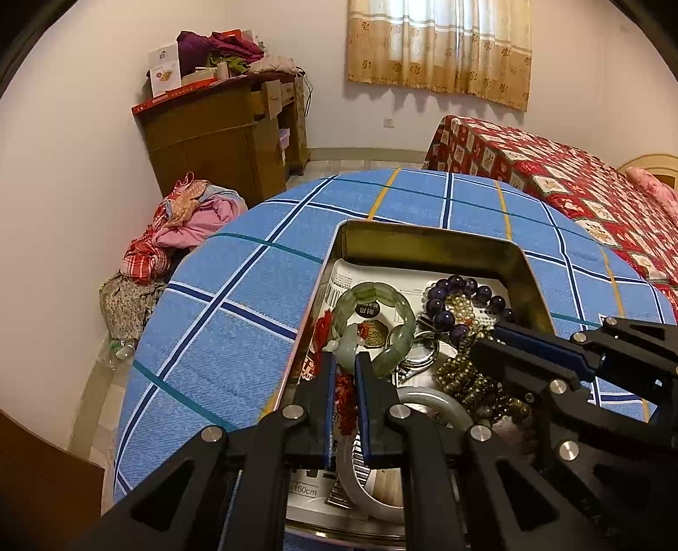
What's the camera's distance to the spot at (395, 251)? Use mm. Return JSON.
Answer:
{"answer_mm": 211}
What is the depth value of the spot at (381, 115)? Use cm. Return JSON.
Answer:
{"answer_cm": 182.1}
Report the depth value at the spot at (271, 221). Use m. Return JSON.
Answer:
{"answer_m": 0.269}
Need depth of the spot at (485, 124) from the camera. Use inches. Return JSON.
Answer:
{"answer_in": 36.0}
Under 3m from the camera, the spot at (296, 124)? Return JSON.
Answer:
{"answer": true}
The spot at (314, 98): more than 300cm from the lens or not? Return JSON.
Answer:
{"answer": false}
